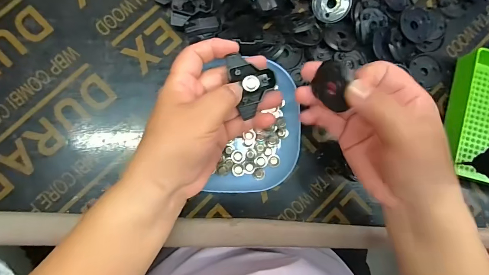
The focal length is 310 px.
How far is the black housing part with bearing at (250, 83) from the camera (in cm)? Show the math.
Edge pixels: (242, 56), (242, 119)
Actual span ≈ 5.8 cm
Apparent span = 119 − 56 = 63 px
Depth = focal length × actual span ÷ apparent span = 310 × 5.8 ÷ 63 = 28.5 cm
